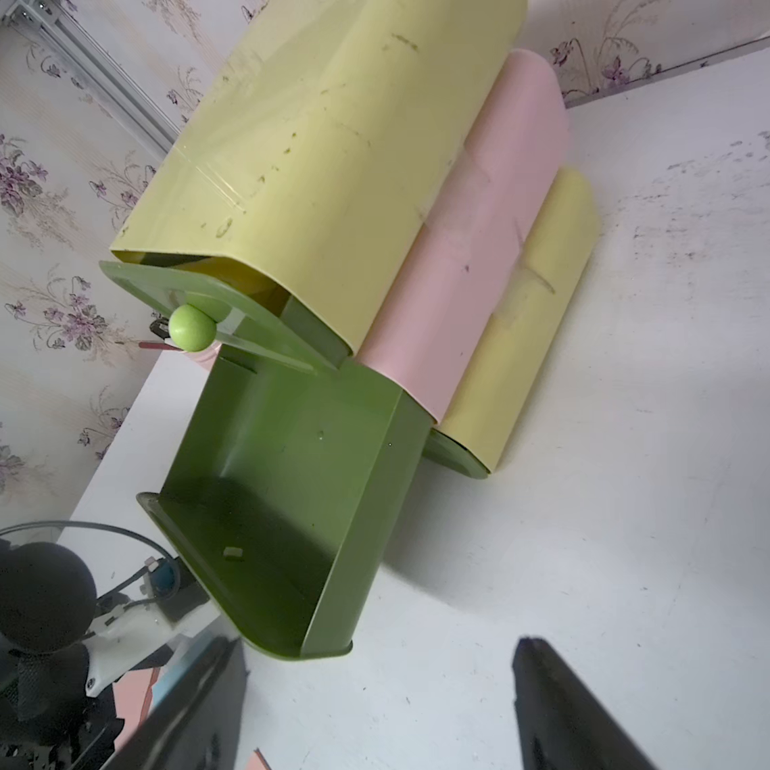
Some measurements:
Should the hand be moved left or right to match up with the round knob?
left
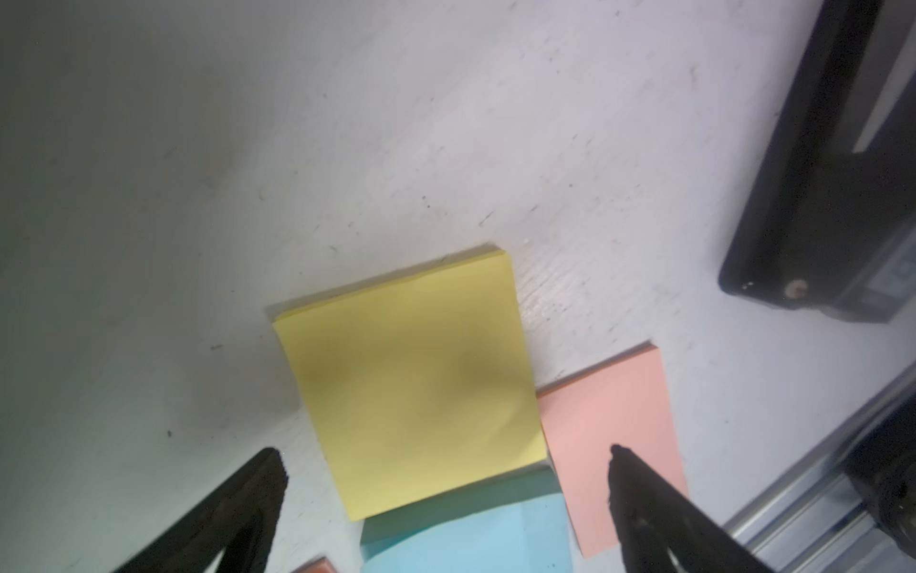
Should the hand be moved left or right to match up with the yellow sticky note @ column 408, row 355?
left
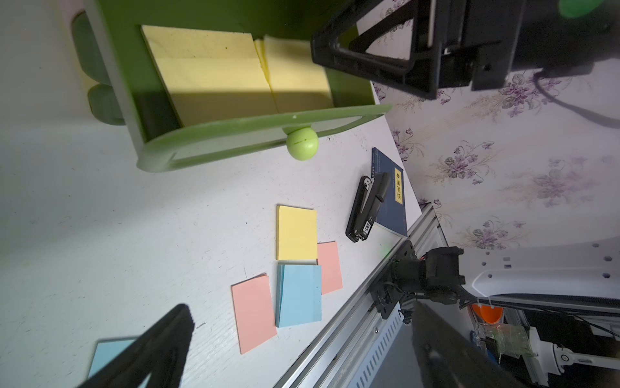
Should the hand be moved left or right to match up with the yellow sticky note @ column 295, row 229?
left
